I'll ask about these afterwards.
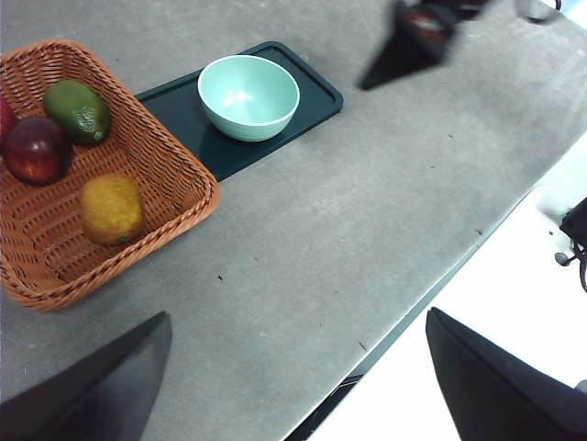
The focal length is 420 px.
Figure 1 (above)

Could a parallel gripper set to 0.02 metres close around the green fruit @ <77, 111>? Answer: No
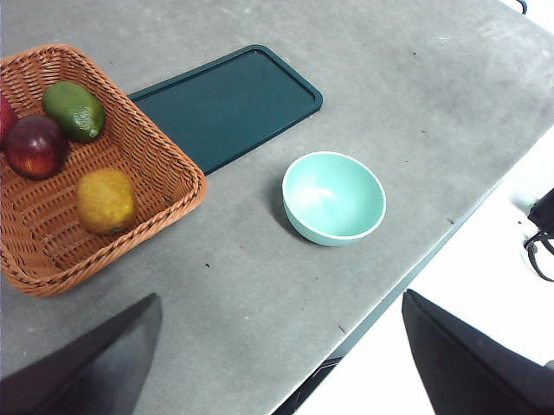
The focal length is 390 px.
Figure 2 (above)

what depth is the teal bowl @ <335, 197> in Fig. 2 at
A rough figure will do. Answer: Relative to the camera, the teal bowl @ <335, 197> in Fig. 2 sits at a depth of 0.50 metres.
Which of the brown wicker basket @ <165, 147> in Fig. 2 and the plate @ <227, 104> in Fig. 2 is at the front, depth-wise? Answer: From the camera's viewpoint, the closer of the brown wicker basket @ <165, 147> in Fig. 2 and the plate @ <227, 104> in Fig. 2 is the brown wicker basket.
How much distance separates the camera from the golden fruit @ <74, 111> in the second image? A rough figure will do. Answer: From the look of it, the golden fruit @ <74, 111> in the second image is 0.43 metres from the camera.
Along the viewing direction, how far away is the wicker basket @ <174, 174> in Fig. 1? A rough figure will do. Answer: Seen from the camera, the wicker basket @ <174, 174> in Fig. 1 lies at a depth of 0.43 metres.
